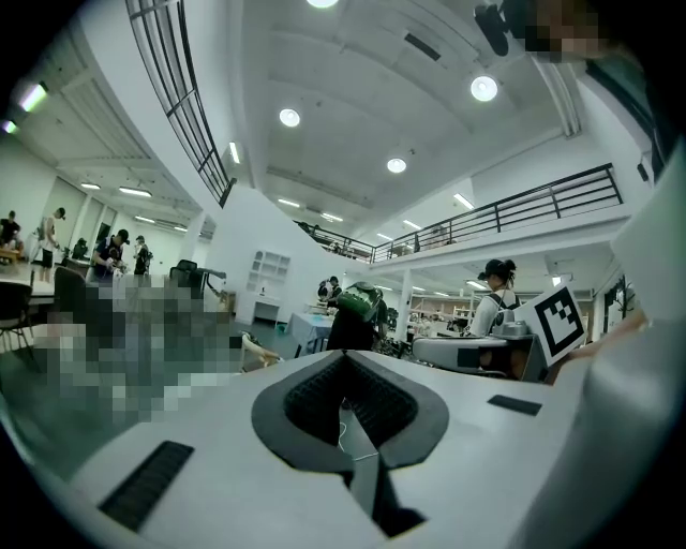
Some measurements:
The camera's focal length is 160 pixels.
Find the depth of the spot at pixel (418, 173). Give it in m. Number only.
4.95

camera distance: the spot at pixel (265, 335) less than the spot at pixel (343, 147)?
yes

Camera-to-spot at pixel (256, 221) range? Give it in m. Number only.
4.27

